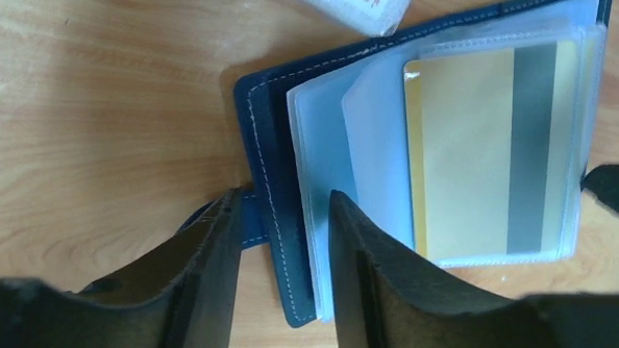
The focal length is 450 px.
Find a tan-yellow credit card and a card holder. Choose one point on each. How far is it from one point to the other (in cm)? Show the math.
Tan-yellow credit card: at (489, 99), depth ≈ 15.1 cm
Card holder: at (274, 217), depth ≈ 15.6 cm
Gap across the image ≈ 8.3 cm
Depth gap = 15.6 − 15.1 = 0.5 cm
Straight-line distance = √(gap across the image² + depth gap²) = √(8.3² + 0.5²) = 8.3 cm
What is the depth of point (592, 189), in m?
0.163
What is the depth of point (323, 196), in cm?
15.3
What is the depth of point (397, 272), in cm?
8.2
